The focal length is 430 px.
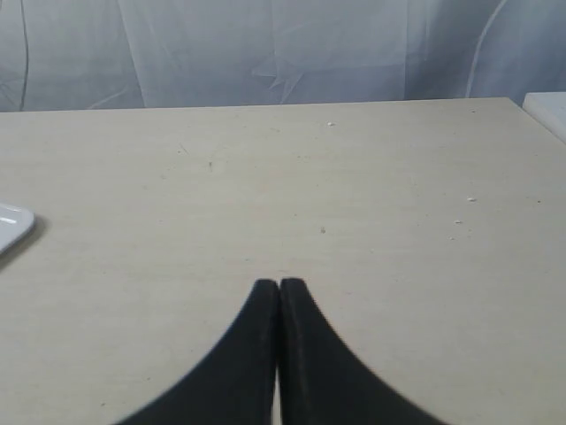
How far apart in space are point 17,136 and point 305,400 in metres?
0.68

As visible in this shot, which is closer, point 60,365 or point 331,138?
point 60,365

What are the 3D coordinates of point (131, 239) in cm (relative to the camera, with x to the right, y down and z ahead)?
(-14.6, 4.4, 42.4)

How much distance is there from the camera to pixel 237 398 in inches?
2.55

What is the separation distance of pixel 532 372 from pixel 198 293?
0.824 ft

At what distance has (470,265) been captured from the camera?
383 mm

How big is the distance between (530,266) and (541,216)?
0.08 meters

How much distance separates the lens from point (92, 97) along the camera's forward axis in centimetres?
82.8

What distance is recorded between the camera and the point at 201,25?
75.0cm

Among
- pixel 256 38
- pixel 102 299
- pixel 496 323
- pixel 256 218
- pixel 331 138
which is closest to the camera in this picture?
pixel 496 323

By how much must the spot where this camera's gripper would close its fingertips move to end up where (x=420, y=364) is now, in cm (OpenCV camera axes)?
(9.7, 8.6, 18.4)

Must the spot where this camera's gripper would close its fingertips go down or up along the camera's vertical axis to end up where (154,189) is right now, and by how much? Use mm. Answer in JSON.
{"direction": "up", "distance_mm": 38}

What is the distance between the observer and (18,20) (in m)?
0.76

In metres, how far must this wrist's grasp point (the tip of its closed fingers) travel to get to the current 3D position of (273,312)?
0.03

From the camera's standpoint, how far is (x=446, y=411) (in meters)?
0.28

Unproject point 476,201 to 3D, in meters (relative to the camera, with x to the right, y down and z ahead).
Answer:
(0.204, 0.008, 0.461)

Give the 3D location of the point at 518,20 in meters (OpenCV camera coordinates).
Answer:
(0.399, -0.291, 0.740)

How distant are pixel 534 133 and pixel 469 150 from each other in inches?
4.33

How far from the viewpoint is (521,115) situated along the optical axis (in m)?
0.64

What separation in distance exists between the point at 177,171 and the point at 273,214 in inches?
5.89

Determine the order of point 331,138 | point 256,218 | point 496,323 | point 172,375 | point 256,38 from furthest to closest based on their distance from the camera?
point 256,38 > point 331,138 > point 256,218 > point 496,323 > point 172,375

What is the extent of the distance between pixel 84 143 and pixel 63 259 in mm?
240

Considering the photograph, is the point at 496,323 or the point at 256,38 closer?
the point at 496,323

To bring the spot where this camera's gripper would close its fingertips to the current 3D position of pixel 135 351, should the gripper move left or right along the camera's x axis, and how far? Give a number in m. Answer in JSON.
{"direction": "left", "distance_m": 0.105}

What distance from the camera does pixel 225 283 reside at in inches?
14.65

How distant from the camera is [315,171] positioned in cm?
52.2

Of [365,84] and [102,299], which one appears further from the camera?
[365,84]
